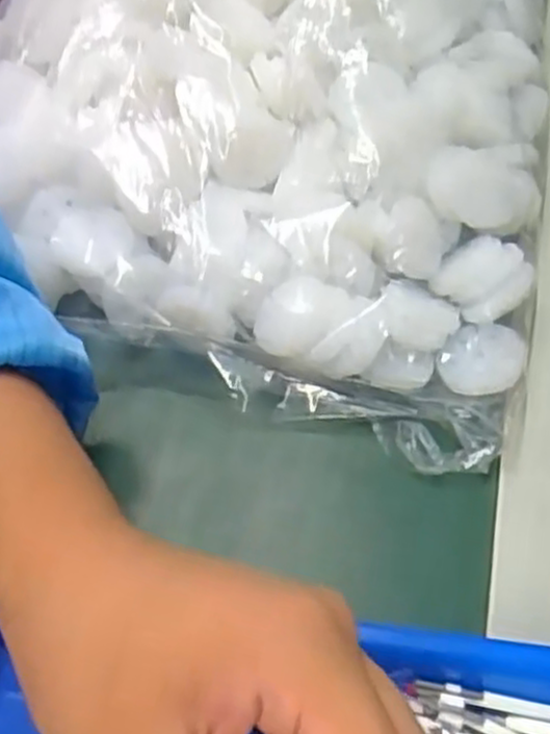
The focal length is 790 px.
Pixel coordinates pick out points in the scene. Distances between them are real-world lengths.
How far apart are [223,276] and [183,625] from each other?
0.587 feet

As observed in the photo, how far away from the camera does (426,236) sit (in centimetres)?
36.7

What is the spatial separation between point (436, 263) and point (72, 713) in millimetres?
248

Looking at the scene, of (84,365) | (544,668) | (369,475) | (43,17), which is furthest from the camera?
(43,17)

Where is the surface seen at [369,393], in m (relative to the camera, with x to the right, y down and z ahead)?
(0.041, 0.011, 0.342)

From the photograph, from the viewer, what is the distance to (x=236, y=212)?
36.9 cm

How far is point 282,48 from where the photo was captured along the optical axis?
1.293 ft

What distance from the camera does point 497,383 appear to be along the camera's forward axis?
345 mm

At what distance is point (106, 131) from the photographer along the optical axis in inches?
14.39

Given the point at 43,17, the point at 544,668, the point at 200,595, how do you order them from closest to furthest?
the point at 200,595, the point at 544,668, the point at 43,17

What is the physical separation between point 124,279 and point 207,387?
61 mm

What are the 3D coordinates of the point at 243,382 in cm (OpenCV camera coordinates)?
(-1.4, 0.6, 35.6)

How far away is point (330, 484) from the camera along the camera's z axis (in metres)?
0.343

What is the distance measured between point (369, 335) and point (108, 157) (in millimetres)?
145

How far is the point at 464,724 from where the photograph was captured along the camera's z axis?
0.272 m

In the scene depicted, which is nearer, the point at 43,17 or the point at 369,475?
the point at 369,475

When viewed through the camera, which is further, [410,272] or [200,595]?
[410,272]

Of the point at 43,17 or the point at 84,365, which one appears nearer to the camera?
the point at 84,365

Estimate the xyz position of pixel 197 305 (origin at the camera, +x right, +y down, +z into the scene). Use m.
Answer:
(-0.035, -0.028, 0.352)

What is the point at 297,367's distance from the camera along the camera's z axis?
34.5cm

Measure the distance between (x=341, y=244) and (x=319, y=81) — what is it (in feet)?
0.301

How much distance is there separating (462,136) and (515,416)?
0.140 meters

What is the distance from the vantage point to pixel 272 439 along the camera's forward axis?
0.349 m
